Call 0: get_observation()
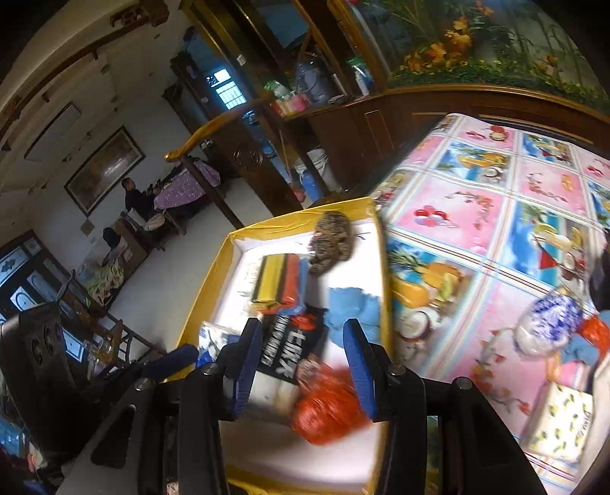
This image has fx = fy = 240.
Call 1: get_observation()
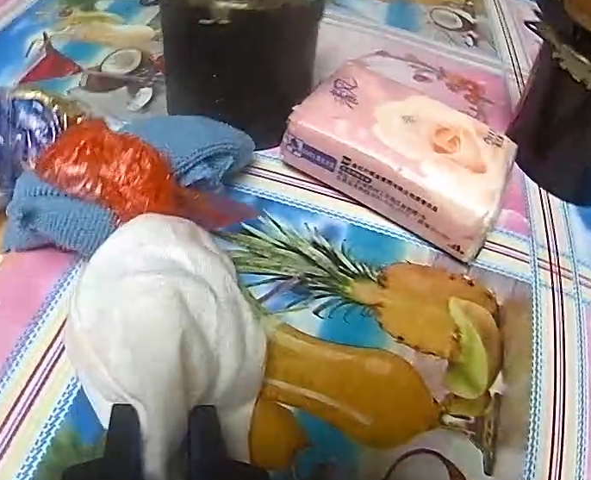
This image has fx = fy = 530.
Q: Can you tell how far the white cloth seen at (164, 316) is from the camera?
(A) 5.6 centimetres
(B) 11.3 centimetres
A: (B)
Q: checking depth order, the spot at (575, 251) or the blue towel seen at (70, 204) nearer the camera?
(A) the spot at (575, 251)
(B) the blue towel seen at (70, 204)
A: (B)
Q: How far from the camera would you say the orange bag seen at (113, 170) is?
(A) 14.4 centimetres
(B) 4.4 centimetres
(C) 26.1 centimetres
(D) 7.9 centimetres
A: (A)
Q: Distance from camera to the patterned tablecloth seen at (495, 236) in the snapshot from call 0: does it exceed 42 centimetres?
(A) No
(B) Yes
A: (A)
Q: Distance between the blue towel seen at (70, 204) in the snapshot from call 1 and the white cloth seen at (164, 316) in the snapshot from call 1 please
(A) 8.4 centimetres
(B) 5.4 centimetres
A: (B)
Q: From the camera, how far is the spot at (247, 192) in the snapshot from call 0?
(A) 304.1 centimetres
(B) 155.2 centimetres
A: (A)
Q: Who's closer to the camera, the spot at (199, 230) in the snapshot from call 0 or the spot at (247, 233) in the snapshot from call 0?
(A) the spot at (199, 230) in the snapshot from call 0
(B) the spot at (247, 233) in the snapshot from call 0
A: (B)
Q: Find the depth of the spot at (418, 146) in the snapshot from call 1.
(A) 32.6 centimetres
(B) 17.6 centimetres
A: (B)
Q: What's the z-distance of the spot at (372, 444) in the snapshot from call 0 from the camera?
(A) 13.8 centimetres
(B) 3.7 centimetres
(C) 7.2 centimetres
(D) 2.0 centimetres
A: (A)
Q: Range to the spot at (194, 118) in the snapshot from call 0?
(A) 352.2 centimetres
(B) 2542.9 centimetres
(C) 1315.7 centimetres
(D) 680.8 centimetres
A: (A)
